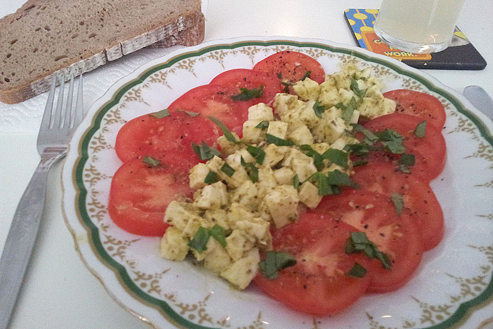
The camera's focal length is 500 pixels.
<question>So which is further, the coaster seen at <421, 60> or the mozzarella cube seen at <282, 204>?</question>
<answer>the coaster</answer>
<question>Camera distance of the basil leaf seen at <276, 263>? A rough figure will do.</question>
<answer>25 centimeters</answer>
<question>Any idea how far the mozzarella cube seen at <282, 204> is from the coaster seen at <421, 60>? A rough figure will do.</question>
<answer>25 centimeters</answer>
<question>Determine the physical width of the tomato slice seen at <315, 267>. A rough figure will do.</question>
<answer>6 centimeters</answer>
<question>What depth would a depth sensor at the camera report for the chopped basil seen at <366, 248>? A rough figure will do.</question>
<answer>25 centimeters</answer>
